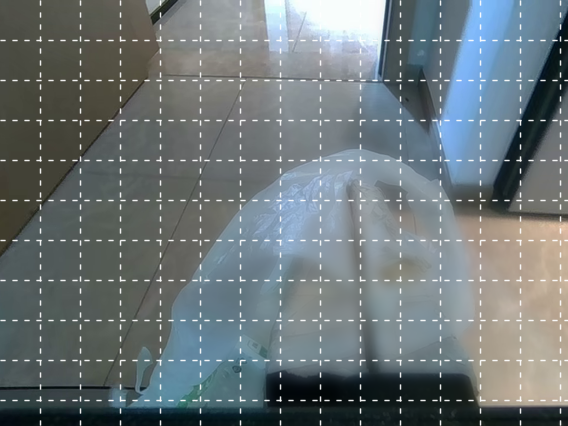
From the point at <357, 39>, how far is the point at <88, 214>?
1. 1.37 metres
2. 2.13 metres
1
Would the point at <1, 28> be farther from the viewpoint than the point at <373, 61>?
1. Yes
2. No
2
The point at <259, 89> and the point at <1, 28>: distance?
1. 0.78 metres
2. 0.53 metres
1
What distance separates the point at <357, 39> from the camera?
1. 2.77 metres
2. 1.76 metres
2
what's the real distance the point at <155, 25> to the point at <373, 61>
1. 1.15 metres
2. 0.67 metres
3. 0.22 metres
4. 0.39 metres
1
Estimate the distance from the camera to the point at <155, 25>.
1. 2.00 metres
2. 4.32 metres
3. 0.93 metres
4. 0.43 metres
1
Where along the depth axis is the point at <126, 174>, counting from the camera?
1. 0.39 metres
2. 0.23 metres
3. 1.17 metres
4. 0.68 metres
3
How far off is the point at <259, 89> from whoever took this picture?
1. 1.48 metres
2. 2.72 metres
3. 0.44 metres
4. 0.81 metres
1
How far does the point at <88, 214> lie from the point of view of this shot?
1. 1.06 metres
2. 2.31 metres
1
